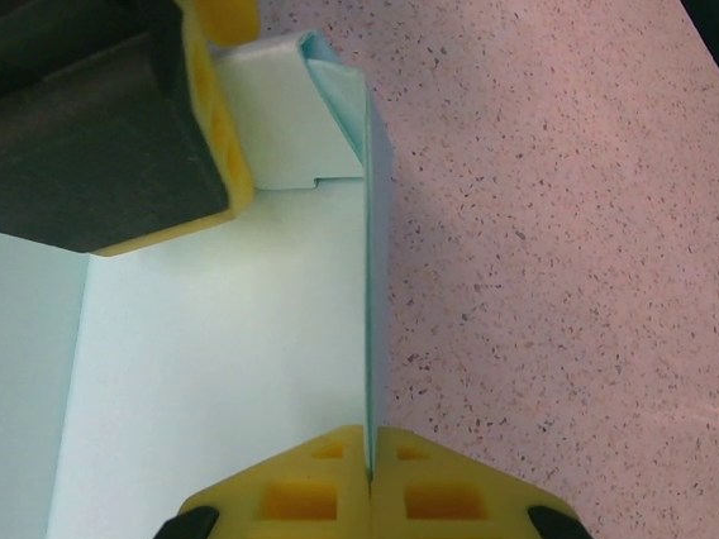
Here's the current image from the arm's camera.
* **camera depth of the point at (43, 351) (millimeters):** 156
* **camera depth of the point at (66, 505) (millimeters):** 150
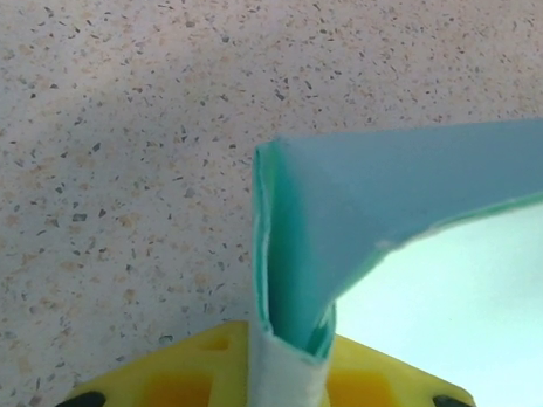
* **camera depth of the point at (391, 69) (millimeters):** 225
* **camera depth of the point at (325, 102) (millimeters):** 207
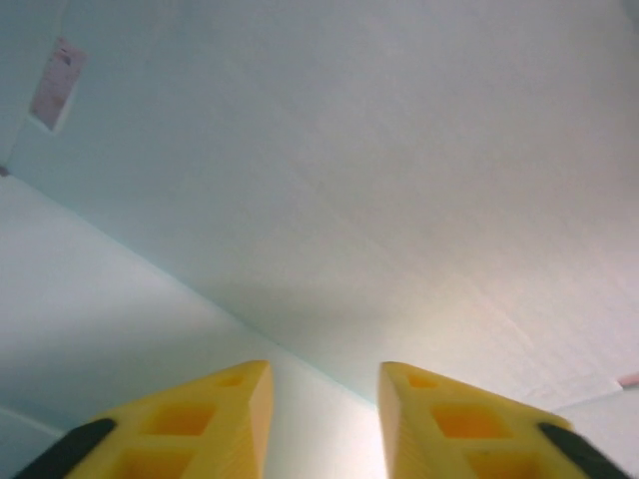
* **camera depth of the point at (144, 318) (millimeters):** 98
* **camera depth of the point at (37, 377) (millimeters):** 81
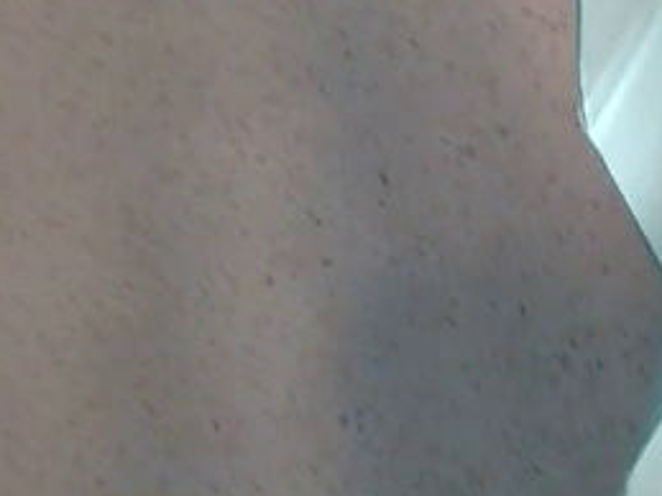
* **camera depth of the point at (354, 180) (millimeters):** 467
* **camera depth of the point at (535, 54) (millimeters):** 426
